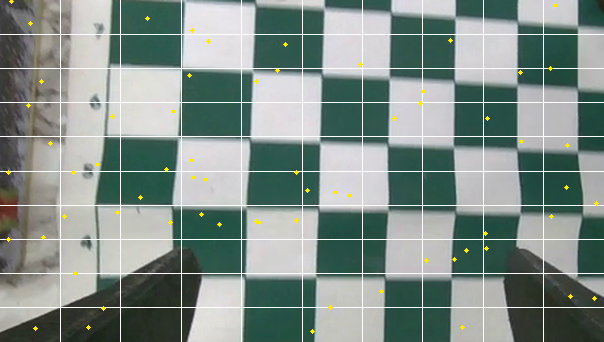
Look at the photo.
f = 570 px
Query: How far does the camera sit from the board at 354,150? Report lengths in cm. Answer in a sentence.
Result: The camera is 30.8 centimeters from the board at 354,150.
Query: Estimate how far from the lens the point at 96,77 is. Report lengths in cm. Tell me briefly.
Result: Roughly 31.1 centimeters from the viewpoint.
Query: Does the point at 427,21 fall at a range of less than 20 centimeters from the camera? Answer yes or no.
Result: No.
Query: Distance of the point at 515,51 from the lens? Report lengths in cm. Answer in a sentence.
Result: The point at 515,51 sits about 31.4 centimeters away.
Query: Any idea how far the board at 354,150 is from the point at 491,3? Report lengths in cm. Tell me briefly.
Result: Just about 11.7 centimeters.
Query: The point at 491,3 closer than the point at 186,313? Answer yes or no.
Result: No.
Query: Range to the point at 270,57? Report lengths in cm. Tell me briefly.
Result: About 31.3 centimeters from the camera.
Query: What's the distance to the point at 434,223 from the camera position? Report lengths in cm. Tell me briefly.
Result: About 30.4 centimeters.
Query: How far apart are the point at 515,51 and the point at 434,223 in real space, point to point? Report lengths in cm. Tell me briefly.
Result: ~11.0 centimeters
